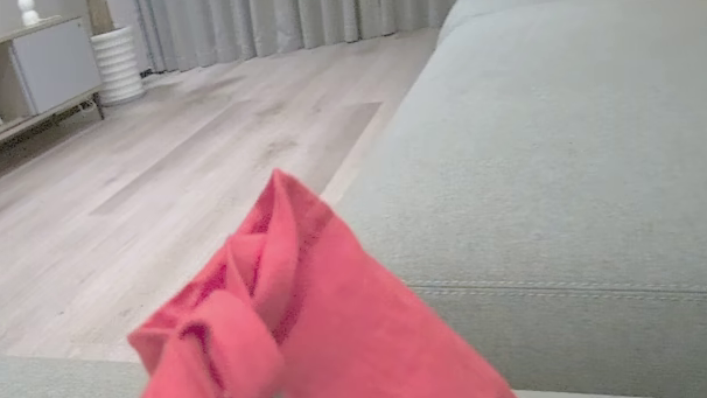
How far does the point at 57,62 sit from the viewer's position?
2.514 metres

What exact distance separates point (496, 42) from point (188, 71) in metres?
2.890

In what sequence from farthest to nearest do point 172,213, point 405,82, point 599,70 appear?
point 405,82 → point 172,213 → point 599,70

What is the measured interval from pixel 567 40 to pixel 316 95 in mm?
1641

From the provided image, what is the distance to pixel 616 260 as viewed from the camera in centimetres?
45.2

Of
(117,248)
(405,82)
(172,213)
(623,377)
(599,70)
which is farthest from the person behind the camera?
(405,82)

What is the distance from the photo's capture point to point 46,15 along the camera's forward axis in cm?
291.4

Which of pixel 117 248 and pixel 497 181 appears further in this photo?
pixel 117 248

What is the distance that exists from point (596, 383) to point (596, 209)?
5.28 inches

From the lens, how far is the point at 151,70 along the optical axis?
383.0 cm

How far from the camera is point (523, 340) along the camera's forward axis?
445mm

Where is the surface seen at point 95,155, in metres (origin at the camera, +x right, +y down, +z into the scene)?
(-1.034, -0.196, 2.259)

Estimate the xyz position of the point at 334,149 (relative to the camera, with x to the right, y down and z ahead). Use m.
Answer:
(-0.064, -0.144, 1.844)

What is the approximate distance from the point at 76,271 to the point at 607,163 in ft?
3.855

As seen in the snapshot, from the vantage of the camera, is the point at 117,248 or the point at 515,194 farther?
the point at 117,248

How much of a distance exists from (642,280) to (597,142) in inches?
7.19

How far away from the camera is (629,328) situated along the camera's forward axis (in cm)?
43.0

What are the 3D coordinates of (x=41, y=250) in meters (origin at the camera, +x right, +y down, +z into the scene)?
(-0.844, 0.120, 1.452)

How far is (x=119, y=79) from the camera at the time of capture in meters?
3.072

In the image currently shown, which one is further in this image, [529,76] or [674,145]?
[529,76]

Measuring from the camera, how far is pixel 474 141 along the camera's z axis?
649mm

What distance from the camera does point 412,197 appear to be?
56.2 cm

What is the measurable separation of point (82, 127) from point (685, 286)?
2806mm
